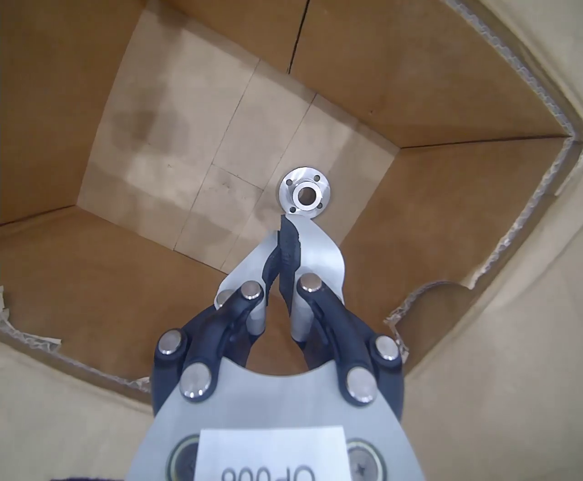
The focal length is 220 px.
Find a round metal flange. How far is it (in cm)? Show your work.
Position in the image: (304, 191)
Opposite edges: (279, 186), (329, 197)
Apparent span = √((329 − 279)² + (197 − 186)²) = 51 px
Actual span ≈ 5.6 cm
Distance from the camera = focal length × actual span ÷ apparent span = 220 × 5.6 ÷ 51 = 24.2 cm
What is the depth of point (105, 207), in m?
0.23
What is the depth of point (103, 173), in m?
0.22
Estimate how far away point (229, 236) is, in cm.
25.1
